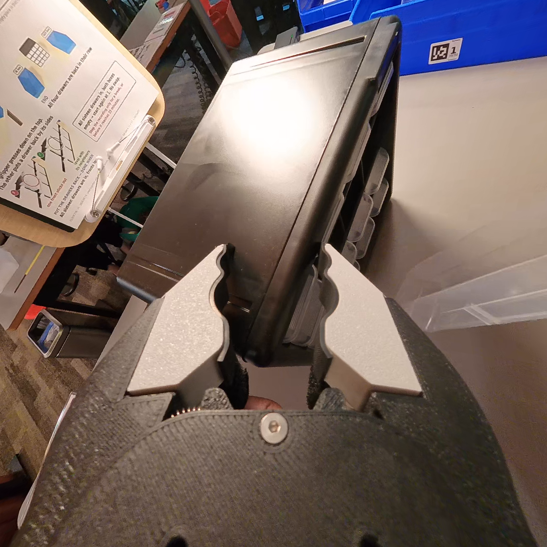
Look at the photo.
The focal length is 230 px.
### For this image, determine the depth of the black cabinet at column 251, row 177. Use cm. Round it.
17cm

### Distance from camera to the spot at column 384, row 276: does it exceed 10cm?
Yes

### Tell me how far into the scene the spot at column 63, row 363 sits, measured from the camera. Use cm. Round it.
197cm

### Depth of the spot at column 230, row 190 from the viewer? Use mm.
169mm

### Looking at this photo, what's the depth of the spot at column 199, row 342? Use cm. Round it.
7cm

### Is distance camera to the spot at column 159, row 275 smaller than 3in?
No

